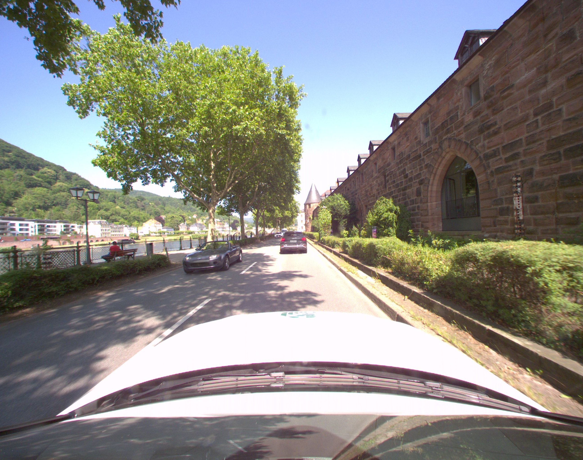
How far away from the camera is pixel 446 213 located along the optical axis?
528 inches

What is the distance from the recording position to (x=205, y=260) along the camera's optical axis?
28.7 ft

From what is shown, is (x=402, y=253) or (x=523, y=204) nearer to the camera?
(x=402, y=253)

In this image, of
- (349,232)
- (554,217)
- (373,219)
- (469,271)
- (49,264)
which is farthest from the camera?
(349,232)

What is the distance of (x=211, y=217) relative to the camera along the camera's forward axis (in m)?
21.6

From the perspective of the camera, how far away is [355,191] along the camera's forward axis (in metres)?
29.3

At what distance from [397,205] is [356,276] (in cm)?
1103

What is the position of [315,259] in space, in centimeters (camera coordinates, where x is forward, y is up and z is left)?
(1102, -153, -98)

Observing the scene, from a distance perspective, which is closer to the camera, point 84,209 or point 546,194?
point 546,194

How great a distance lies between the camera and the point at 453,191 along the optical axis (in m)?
14.2

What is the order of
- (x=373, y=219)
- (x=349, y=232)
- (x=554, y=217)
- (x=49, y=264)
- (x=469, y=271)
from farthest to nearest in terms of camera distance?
(x=349, y=232), (x=373, y=219), (x=49, y=264), (x=554, y=217), (x=469, y=271)

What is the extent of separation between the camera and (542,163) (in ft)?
25.0

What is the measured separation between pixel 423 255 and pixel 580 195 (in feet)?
22.2

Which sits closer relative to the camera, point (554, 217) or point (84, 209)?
point (554, 217)

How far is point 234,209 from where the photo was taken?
4880 cm

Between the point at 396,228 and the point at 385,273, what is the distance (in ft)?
35.0

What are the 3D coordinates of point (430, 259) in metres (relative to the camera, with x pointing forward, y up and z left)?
(4.27, -0.60, -2.64)

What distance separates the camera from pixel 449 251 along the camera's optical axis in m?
3.21

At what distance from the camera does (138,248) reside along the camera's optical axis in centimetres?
1689

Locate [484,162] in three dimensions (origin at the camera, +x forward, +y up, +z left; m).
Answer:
(9.87, 2.97, -8.55)

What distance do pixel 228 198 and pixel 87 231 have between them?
31759mm

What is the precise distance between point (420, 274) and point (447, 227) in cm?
1136

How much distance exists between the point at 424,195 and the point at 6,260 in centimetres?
2013
